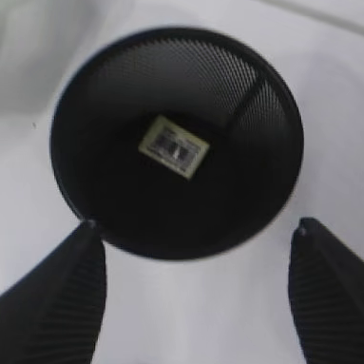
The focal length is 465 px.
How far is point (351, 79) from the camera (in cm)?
27.6
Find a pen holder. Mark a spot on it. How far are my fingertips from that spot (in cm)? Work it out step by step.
Where the fingertips would meet: at (196, 233), depth ≈ 12.1 cm
Pen holder: at (178, 142), depth ≈ 24.4 cm
Ahead = object depth − fingertip depth = 24.4 − 12.1 = 12.3 cm
Right of the fingertips ≈ -1.1 cm
Down from the fingertips ≈ -2.1 cm
Distance = √(ahead² + right² + down²) = √(12.3² + (-1.1)² + (-2.1)²) = 12.5 cm
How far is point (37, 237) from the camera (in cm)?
23.7
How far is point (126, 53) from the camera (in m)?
0.166
